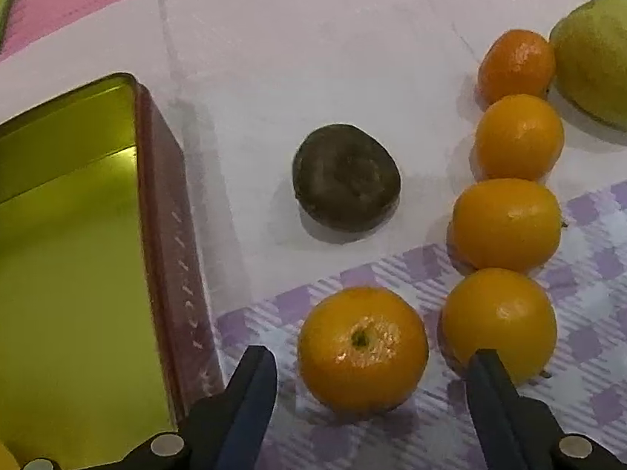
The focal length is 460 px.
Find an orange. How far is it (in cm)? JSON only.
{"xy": [360, 344], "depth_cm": 13.1}
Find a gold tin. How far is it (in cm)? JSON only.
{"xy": [39, 307], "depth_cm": 16.8}
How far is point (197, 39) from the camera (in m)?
0.23
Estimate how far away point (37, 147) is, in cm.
16.9
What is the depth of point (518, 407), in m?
0.09
